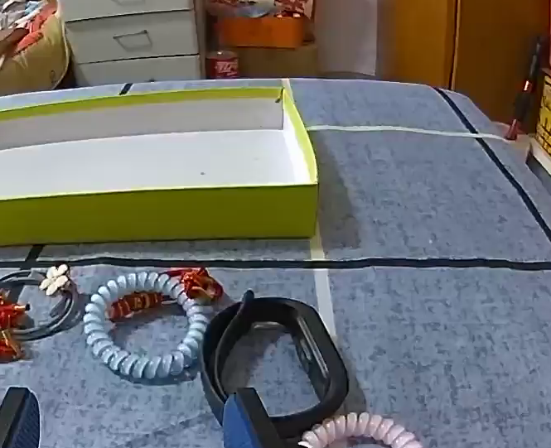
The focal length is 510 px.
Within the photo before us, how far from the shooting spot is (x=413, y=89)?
481 millimetres

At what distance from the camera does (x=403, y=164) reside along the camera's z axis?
1.161 ft

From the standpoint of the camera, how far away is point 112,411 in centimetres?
17.9

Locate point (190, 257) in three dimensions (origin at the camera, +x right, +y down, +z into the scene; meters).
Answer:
(-0.044, 0.017, 0.259)

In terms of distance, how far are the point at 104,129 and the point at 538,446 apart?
0.36 m

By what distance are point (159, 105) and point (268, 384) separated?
25.2 centimetres

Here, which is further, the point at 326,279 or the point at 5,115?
the point at 5,115

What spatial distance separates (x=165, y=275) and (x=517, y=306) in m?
0.18

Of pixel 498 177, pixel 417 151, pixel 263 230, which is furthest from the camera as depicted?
pixel 417 151

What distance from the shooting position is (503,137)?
0.41 m

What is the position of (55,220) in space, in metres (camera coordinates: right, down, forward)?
(-0.117, -0.003, 0.255)

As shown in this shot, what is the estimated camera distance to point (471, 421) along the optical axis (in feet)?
0.60

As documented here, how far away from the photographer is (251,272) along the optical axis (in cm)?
25.3

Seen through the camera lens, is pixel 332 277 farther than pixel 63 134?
No

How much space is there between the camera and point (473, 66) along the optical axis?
106.5cm

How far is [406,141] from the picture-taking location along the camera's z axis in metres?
0.39

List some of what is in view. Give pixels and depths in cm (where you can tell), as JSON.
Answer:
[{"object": "black band", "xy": [277, 353]}, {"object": "flower tie", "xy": [7, 328]}, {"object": "empty lime-green box", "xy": [99, 220], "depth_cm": 25.8}, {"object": "light-blue spiral ring", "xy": [144, 328]}]

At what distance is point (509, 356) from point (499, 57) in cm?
102.1
